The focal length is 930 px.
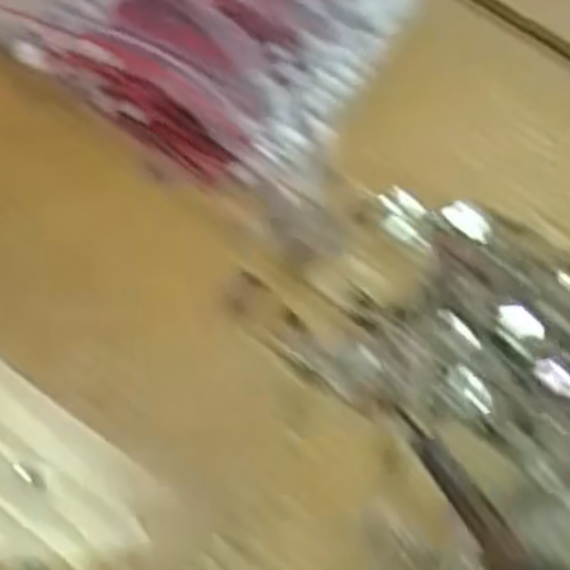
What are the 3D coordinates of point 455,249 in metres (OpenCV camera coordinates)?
(0.067, -0.014, 0.374)

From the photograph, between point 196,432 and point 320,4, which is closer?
point 196,432

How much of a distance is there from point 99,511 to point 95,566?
0.018 meters

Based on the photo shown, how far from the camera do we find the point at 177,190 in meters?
0.376

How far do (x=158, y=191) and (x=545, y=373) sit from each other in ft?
0.538

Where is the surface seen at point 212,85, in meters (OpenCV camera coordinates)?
(-0.030, -0.082, 0.377)

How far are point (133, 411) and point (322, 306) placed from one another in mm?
82

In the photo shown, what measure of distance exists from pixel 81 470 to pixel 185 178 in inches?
4.99

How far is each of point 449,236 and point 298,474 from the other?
11.6cm

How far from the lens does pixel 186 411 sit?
336 mm

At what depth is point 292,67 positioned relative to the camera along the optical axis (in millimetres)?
380

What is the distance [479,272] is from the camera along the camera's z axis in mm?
368

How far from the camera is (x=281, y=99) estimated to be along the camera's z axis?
38.0 cm

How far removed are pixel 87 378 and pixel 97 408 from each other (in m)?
0.012

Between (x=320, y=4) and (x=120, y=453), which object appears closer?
(x=120, y=453)

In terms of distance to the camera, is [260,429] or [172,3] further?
[172,3]

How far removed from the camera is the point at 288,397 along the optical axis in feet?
1.132

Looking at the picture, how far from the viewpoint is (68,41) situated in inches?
14.82

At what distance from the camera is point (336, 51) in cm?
38.2

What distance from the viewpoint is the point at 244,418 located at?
33.8cm

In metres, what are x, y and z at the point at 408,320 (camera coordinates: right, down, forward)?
(0.047, 0.013, 0.358)
